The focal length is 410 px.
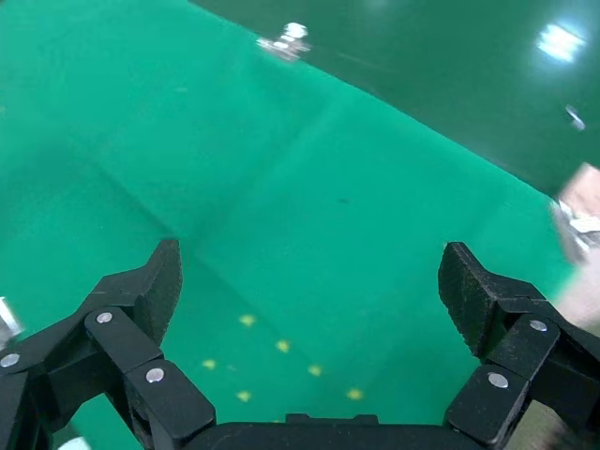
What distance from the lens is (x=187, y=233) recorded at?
1.950ft

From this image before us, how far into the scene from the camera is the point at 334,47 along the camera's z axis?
2.078ft

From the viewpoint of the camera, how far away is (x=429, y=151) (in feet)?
1.768

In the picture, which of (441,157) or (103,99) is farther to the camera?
(103,99)

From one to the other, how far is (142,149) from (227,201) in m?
0.196

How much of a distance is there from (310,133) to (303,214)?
125 millimetres

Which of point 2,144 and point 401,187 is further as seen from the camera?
point 2,144

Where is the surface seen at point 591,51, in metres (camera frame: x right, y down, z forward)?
(0.368, -0.220, 0.527)

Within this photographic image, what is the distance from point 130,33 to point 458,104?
0.609 m

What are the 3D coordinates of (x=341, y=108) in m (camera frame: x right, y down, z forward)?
(0.060, -0.169, 0.596)

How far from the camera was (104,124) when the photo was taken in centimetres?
71.1

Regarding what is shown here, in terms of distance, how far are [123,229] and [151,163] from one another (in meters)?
0.115

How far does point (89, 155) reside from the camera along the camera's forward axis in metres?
0.698

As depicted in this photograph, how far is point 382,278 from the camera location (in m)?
0.499

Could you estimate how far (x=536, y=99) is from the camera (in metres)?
0.527

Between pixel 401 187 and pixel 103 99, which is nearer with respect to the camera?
pixel 401 187

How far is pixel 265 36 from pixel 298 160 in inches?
9.61

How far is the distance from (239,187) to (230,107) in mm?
143

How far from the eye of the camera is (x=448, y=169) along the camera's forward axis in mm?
525

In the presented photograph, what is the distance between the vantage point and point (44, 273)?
64.2 cm

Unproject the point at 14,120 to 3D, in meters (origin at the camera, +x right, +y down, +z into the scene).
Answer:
(-0.561, -0.205, 0.781)
